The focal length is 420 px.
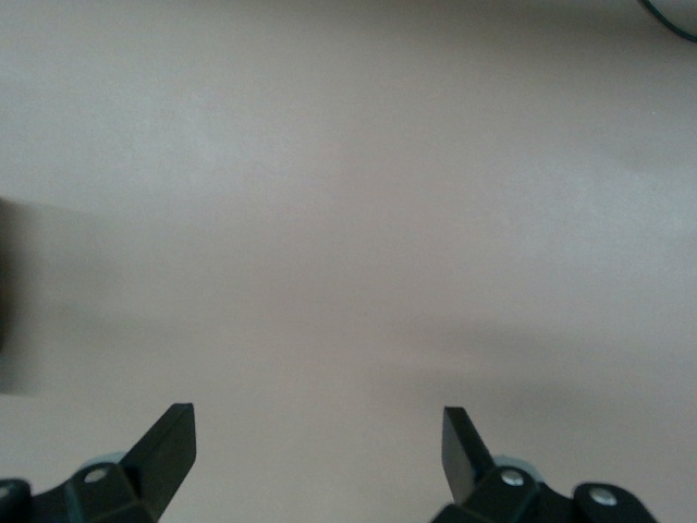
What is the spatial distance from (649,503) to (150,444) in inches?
26.67

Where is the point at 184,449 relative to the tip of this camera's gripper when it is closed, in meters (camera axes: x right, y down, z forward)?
(-0.046, 0.003, -0.022)

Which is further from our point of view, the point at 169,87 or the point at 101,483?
the point at 169,87

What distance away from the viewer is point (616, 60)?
0.494 m

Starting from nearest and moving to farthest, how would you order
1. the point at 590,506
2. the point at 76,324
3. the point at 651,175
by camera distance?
the point at 590,506 → the point at 651,175 → the point at 76,324

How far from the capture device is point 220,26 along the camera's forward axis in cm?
50.1

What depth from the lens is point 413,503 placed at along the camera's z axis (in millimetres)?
559

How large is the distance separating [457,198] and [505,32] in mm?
203

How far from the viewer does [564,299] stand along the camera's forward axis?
526mm

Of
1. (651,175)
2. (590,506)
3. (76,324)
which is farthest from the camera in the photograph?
(76,324)

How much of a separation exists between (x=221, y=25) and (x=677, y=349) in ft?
2.274

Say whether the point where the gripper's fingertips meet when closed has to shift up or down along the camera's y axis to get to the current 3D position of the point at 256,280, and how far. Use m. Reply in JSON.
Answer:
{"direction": "up", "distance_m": 0.038}

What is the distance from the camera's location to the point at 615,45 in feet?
1.615

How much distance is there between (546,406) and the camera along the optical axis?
54.1 cm

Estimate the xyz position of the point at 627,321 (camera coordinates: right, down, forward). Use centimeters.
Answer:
(34.9, 7.4, 52.7)

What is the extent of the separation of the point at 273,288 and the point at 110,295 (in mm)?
213

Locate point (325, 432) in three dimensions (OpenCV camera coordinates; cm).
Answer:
(-3.4, 22.1, 55.1)

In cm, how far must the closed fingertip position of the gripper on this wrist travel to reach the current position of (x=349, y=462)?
44.1

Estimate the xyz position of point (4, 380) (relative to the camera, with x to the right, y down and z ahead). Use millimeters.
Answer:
(-459, 156, 554)

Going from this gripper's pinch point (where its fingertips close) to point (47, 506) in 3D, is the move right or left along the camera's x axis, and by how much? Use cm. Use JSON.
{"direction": "left", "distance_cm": 6.3}

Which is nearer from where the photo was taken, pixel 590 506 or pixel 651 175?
pixel 590 506

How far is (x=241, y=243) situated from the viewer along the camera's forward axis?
1.731 feet

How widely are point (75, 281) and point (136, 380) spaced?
15.0 cm

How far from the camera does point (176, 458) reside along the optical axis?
135 mm

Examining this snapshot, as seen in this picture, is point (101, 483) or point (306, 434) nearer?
point (101, 483)

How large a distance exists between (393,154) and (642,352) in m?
0.403

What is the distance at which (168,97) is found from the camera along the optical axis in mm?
511
